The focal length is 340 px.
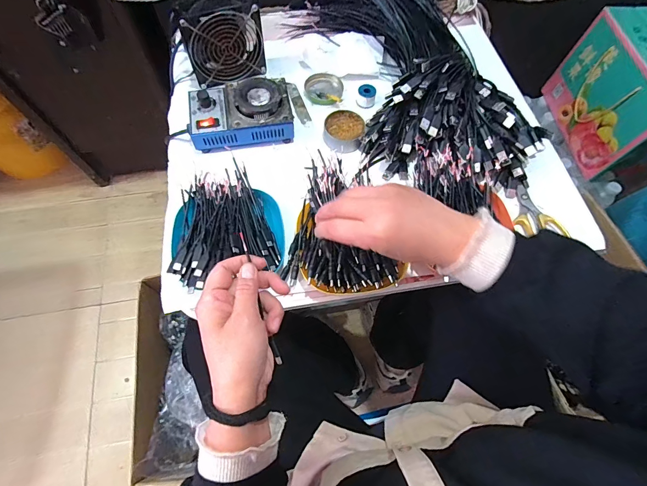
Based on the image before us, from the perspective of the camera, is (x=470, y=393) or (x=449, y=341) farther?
(x=449, y=341)

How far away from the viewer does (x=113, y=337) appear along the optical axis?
2.934 ft

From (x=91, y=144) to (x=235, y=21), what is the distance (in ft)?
2.173

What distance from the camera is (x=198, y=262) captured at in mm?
389

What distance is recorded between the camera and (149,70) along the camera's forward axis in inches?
30.40

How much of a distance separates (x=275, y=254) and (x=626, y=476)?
354 millimetres

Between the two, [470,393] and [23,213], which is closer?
[470,393]

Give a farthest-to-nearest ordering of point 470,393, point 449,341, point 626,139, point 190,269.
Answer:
point 626,139, point 449,341, point 470,393, point 190,269

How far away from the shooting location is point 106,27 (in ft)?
2.231

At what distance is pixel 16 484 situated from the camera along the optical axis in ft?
2.506

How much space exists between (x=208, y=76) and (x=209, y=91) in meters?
0.064

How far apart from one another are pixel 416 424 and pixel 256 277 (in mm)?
271

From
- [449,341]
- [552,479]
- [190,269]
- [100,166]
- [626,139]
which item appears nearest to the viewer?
[552,479]

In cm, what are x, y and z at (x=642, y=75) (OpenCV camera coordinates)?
(65.9, -34.7, 70.1)

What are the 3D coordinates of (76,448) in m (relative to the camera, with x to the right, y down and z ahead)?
(-0.573, 0.475, 0.786)

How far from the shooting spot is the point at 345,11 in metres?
0.633

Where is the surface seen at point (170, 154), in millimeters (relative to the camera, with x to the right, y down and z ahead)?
(-234, -136, 520)

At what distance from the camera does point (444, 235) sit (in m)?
0.298

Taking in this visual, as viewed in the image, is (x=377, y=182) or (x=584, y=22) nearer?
(x=377, y=182)

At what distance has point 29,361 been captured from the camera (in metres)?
0.866

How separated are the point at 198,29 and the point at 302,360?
20.72 inches

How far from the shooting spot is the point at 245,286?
311 millimetres

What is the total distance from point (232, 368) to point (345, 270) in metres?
0.182
